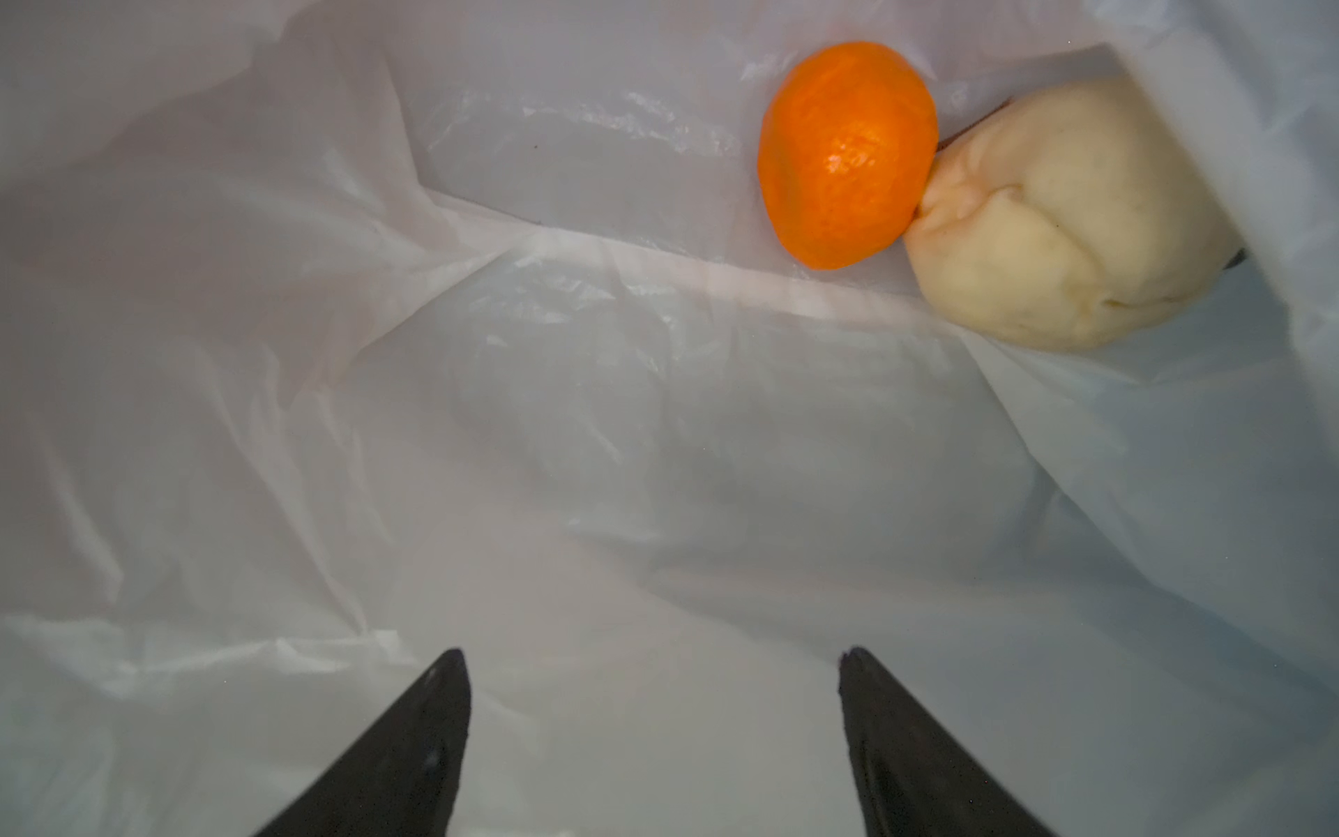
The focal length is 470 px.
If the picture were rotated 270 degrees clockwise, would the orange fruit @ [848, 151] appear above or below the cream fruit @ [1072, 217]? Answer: below
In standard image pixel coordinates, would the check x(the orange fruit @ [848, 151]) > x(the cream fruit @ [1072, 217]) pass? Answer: no
